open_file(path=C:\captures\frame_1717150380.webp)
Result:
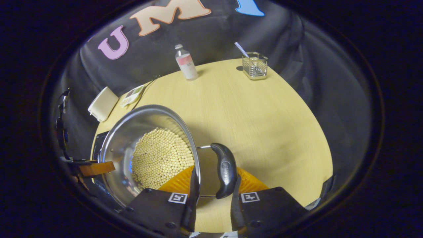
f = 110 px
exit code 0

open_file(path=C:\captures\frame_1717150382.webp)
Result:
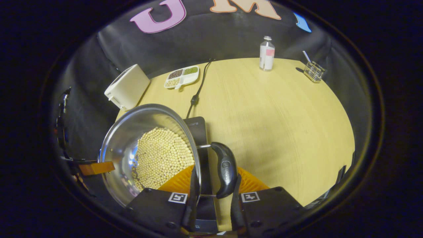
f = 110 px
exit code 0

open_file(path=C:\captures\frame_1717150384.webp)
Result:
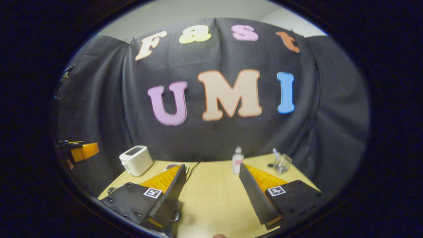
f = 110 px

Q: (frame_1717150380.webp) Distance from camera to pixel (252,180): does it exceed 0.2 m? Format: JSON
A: {"value": false}
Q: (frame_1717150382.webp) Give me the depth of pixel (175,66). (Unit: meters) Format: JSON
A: {"value_m": 0.504}
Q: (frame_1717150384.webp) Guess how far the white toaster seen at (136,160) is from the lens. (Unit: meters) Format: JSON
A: {"value_m": 0.472}
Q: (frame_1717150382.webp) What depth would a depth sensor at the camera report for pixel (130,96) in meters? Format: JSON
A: {"value_m": 0.337}
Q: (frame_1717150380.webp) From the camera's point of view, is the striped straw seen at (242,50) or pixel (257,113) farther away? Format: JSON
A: {"value": "striped straw seen at (242,50)"}
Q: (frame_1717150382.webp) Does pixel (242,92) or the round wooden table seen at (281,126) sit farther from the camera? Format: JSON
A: {"value": "pixel (242,92)"}
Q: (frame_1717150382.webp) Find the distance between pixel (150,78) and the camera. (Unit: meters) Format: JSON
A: {"value_m": 0.530}
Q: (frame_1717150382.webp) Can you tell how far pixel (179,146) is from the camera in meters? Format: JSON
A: {"value_m": 0.191}
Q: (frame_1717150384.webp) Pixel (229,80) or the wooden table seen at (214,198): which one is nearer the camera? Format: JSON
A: {"value": "wooden table seen at (214,198)"}
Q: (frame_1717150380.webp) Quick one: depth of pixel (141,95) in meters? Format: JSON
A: {"value_m": 0.467}
